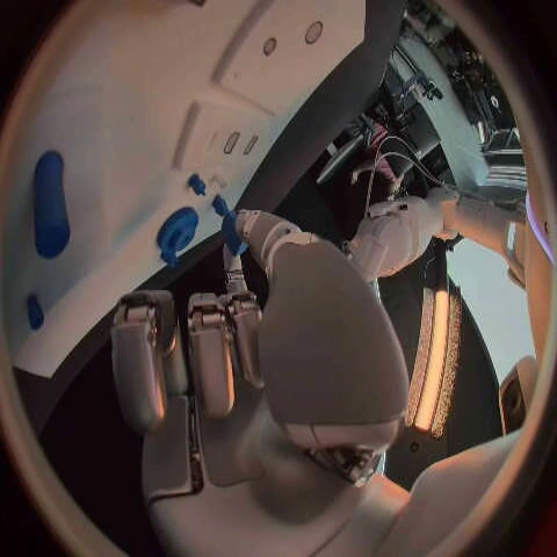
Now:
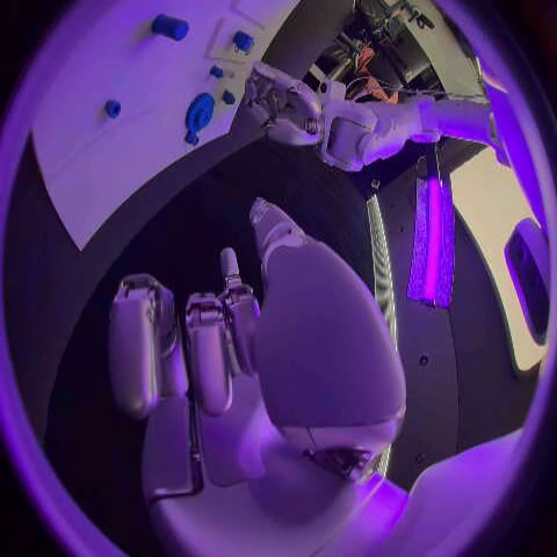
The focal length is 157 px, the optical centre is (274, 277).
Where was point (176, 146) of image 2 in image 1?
[150, 265]
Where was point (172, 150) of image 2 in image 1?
[144, 271]
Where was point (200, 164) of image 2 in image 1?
[187, 260]
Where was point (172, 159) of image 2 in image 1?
[146, 277]
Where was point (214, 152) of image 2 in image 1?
[205, 246]
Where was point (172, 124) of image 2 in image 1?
[137, 253]
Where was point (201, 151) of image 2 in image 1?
[187, 251]
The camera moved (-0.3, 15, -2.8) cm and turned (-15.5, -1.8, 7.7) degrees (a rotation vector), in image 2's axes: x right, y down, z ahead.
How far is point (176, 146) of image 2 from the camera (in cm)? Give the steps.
In image 1: (150, 265)
Lens distortion: too large to triangulate
Depth ~ 21.3 cm
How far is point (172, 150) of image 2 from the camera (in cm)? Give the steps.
In image 1: (144, 271)
Lens distortion: too large to triangulate
Depth ~ 20.7 cm
